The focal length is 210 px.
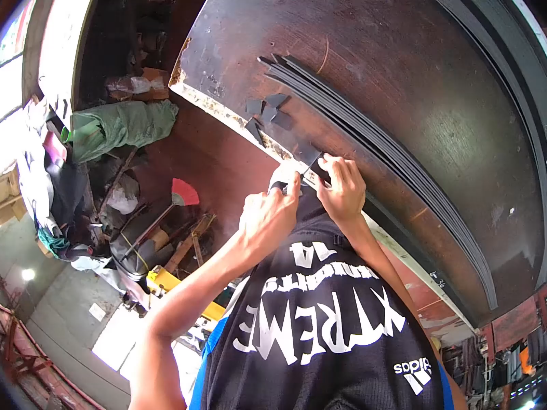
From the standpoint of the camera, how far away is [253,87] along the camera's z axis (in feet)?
1.158

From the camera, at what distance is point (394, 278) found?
0.330 m

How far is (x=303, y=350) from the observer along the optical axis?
0.604 feet

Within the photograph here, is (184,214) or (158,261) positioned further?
(184,214)

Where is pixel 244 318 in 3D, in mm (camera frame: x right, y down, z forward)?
(-37, 142, 237)

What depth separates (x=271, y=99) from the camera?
35.7 cm

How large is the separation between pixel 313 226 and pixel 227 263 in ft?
0.720

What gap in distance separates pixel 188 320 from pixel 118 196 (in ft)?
7.413

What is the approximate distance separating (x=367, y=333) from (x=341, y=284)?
0.081 m

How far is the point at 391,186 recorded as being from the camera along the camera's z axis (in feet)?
1.234

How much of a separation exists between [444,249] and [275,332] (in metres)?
0.502

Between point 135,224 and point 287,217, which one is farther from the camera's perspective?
point 135,224

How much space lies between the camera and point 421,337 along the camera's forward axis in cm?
18.6

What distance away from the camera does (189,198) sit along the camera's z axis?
1660 mm

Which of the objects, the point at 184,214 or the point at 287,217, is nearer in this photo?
the point at 287,217

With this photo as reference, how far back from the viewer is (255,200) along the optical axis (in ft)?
1.001

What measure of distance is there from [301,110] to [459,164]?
0.341m

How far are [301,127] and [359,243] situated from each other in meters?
0.242

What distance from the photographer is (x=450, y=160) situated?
296 millimetres

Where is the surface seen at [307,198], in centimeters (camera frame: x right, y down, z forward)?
(8.5, -1.5, 52.3)

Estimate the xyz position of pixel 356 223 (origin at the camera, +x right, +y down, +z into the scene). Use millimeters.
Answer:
(153, 34, 365)

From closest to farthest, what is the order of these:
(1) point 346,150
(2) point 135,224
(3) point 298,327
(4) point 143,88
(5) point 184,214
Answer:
(3) point 298,327 → (1) point 346,150 → (4) point 143,88 → (5) point 184,214 → (2) point 135,224

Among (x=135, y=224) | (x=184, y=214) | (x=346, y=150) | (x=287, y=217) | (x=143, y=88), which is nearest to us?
(x=287, y=217)
